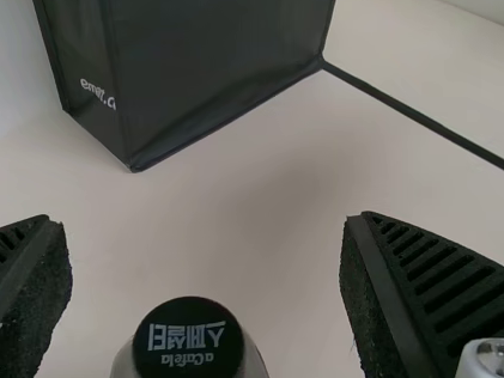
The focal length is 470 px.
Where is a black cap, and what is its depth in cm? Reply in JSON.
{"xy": [187, 341], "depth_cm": 15.8}
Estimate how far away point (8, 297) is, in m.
0.089
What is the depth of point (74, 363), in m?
0.320
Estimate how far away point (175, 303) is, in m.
0.169
